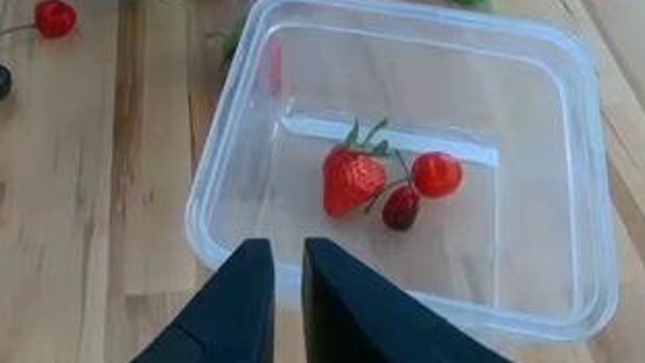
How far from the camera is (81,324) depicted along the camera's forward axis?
303 millimetres

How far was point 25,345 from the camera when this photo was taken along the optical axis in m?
0.295

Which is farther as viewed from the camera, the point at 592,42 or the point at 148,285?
the point at 592,42

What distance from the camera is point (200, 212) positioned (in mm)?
266

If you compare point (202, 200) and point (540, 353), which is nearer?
point (202, 200)

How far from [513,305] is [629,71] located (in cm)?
18.1

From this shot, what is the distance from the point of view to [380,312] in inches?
3.20

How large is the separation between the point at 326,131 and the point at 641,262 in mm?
167

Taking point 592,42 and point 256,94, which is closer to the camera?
point 256,94

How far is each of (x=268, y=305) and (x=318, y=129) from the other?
301 millimetres

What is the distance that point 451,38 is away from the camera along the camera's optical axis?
355 mm

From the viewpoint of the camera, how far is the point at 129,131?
0.367m

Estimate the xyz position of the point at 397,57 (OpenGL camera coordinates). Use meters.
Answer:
(0.038, 0.067, -0.368)

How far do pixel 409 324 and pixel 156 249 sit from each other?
267 mm

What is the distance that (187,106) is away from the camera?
14.98 inches

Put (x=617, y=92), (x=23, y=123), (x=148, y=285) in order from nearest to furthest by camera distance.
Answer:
(x=148, y=285) < (x=23, y=123) < (x=617, y=92)

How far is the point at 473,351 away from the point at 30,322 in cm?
27.8

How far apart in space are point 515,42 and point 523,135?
6.0 cm

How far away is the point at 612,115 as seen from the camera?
16.02 inches

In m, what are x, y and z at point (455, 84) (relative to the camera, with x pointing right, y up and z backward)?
(0.070, 0.054, -0.382)

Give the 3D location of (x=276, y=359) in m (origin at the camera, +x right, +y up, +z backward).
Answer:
(-0.022, -0.079, -0.306)

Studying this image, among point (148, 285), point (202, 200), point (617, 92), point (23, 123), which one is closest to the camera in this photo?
point (202, 200)

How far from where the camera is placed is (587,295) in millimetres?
277
